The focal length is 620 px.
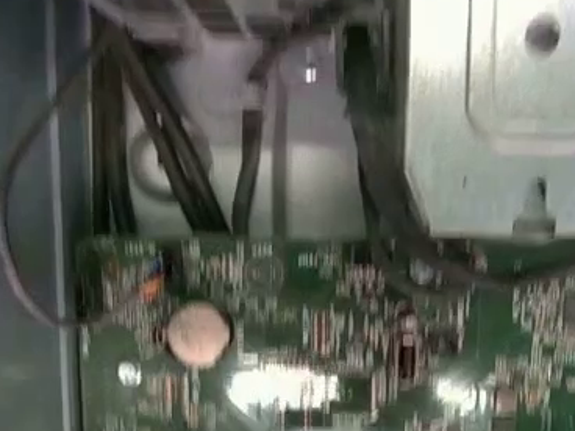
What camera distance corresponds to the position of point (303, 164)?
21.0 centimetres

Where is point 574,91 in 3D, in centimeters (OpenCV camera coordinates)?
(5.2, -2.3, 11.0)

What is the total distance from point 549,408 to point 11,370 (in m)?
0.163

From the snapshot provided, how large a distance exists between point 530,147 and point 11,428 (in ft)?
0.484

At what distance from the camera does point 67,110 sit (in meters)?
0.202

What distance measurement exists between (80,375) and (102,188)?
0.205ft

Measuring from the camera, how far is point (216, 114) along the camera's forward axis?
213 mm

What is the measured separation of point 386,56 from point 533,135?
34 mm

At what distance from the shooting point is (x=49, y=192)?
0.189 metres

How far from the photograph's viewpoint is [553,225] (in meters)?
0.112

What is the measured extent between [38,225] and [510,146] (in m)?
0.133

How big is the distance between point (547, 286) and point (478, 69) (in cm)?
10.7

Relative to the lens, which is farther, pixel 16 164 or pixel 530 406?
pixel 530 406

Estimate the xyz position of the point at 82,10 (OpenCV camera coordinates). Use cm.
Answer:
(-6.3, -6.3, 19.9)

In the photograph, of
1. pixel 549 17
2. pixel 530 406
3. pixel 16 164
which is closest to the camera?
pixel 549 17

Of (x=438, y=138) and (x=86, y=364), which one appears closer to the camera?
(x=438, y=138)

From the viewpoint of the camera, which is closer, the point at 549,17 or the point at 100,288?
the point at 549,17

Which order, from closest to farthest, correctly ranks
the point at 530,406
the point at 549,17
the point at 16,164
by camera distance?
the point at 549,17 → the point at 16,164 → the point at 530,406

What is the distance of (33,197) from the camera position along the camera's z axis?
0.180 m

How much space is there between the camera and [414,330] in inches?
7.31

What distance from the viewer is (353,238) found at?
0.209 metres

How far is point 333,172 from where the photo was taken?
0.687 feet

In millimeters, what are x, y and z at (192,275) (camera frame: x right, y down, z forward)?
(-30, 19, 200)
